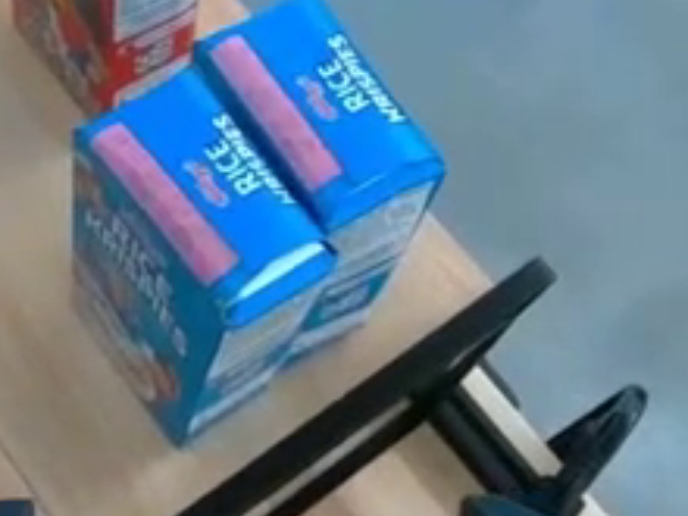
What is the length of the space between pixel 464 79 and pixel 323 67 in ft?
4.929

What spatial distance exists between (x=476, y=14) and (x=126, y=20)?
154.7 centimetres

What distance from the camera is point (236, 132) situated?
281 mm

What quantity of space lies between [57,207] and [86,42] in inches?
2.60

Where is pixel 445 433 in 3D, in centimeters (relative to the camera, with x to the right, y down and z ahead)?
(5.2, 9.4, 54.8)

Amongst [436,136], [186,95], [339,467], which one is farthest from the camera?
[436,136]

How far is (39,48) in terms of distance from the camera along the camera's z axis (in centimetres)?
41.9

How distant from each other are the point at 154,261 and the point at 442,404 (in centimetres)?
29.3

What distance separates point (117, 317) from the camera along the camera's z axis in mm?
337

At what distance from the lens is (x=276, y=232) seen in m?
0.268

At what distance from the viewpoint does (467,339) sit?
374mm

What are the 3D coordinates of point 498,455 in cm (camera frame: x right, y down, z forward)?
(7.8, 10.3, 54.0)

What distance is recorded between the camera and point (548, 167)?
5.649 feet

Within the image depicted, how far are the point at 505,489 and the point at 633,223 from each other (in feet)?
4.043

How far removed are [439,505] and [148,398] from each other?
8.90 inches

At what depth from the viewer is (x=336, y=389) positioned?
0.379 metres

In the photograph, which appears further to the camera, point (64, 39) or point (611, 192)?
point (611, 192)

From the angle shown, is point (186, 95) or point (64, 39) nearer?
point (186, 95)

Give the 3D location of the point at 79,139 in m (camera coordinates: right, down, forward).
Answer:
(-0.074, -0.033, 0.279)

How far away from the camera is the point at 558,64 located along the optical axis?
1.823 meters

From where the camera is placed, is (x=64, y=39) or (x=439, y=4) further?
(x=439, y=4)

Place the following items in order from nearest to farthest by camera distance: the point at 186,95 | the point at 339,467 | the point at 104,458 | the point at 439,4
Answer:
the point at 186,95 < the point at 104,458 < the point at 339,467 < the point at 439,4

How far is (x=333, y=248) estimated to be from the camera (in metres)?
0.279
